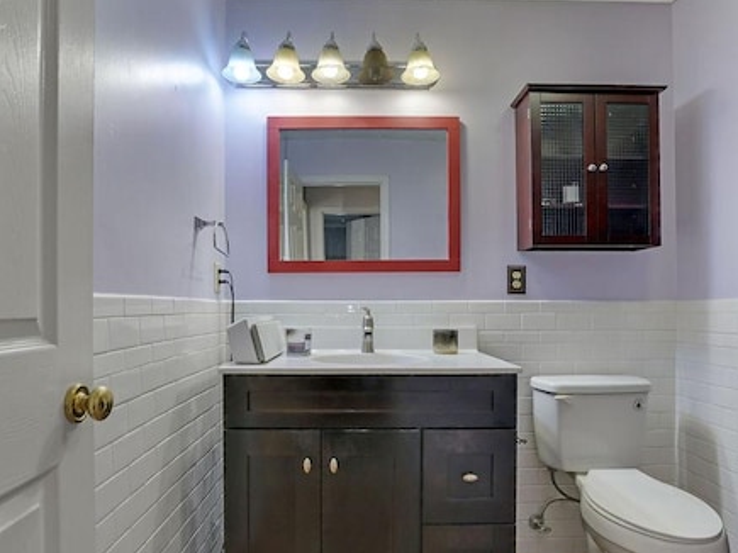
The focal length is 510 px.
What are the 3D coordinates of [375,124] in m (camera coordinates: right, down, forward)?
(0.03, -0.63, 2.17)

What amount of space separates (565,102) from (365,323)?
3.84ft

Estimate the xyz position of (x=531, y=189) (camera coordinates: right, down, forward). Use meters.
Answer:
(0.65, -0.34, 2.07)

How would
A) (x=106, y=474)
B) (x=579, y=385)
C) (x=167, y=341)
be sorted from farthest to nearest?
(x=579, y=385) > (x=167, y=341) > (x=106, y=474)

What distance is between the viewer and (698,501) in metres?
1.59

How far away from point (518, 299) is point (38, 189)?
1864mm

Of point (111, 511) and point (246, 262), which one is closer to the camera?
point (111, 511)

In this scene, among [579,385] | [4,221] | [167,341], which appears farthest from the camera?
[579,385]

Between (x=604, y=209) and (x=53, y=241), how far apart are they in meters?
1.93

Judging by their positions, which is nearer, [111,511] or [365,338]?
[111,511]

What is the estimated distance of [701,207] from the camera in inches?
81.8

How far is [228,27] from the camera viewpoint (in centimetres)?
219

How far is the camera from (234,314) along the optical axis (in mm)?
2122

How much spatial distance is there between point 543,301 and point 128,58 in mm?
1730

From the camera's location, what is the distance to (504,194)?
7.25 feet

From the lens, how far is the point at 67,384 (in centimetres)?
71

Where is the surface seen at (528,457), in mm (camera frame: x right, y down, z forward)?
(670, 762, 2125)

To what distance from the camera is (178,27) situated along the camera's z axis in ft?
5.22

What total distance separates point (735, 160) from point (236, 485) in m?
2.07

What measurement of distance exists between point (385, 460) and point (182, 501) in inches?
25.2

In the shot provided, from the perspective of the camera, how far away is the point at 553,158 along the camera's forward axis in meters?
2.07

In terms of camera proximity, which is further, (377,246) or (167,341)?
(377,246)

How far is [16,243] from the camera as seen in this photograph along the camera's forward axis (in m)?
0.62
